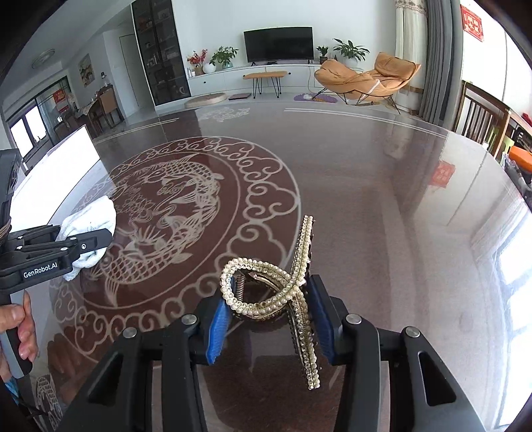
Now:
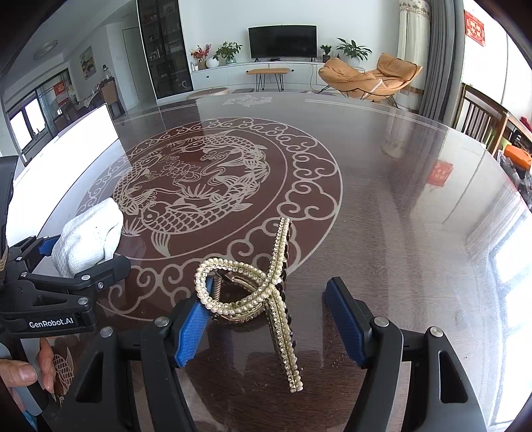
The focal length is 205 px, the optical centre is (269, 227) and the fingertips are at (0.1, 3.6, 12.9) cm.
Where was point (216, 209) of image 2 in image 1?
[158, 258]
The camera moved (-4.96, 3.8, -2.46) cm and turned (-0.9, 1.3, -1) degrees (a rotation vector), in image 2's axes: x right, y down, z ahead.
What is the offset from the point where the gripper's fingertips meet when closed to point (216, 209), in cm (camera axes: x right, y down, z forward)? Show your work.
In image 1: (158, 258)
Lens distortion: too large to triangulate
Depth ~ 17.4 cm
Right of the camera = (x - centre x) * depth / focal length = (216 - 269) * 17.4 / 205 = -4.5 cm
Down from the camera = (y - centre y) * depth / focal length = (209 - 227) * 17.4 / 205 = -1.5 cm
Offset = (right, down, depth) - fingertips = (-4.5, -1.5, 17.4) - (0.1, 3.6, 12.9) = (-4.6, -5.1, 4.5) cm
Is that point where the fingertips would close? no
